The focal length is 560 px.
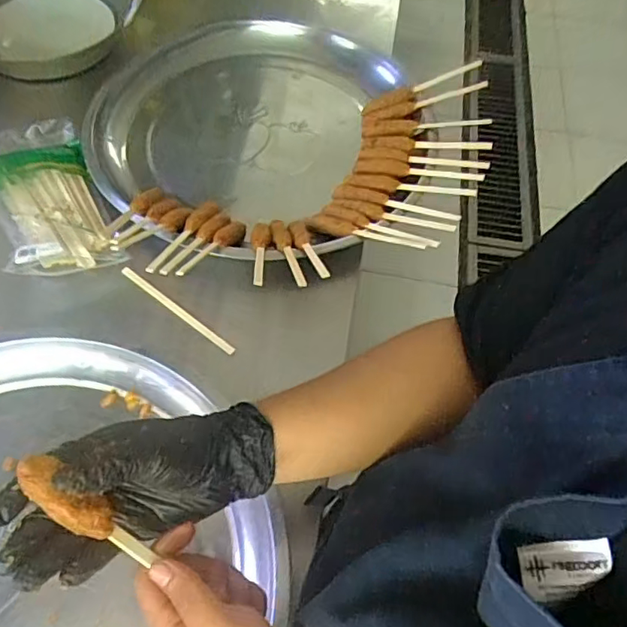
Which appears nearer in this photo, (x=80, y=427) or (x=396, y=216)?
(x=80, y=427)

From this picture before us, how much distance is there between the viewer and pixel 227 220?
704mm

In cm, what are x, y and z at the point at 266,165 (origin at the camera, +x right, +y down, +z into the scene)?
(-6.7, -21.2, 80.1)

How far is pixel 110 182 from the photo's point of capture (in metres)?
0.737

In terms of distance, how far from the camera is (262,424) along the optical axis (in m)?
0.376

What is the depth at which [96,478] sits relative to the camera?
0.305 metres

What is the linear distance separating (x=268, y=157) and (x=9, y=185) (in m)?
0.351

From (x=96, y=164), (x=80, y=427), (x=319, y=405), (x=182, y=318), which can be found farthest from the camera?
(x=96, y=164)

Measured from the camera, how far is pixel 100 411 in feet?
1.918

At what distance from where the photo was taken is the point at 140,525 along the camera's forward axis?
354 mm

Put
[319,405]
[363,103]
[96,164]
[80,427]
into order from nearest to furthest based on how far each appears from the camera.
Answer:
[319,405] < [80,427] < [96,164] < [363,103]

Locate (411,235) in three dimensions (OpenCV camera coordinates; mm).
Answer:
(113, -91, 659)

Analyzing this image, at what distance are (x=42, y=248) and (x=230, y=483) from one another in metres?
0.428

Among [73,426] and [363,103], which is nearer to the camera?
[73,426]

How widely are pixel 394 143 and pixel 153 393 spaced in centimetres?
47.9

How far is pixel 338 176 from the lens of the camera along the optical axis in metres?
0.826

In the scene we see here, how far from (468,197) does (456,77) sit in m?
0.226

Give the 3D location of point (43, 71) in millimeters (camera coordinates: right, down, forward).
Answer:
(-419, -376, 852)

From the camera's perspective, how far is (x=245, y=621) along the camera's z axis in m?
0.319

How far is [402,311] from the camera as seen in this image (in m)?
0.670

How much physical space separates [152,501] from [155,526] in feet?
0.055

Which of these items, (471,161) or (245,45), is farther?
(245,45)

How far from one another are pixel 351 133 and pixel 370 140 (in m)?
0.043
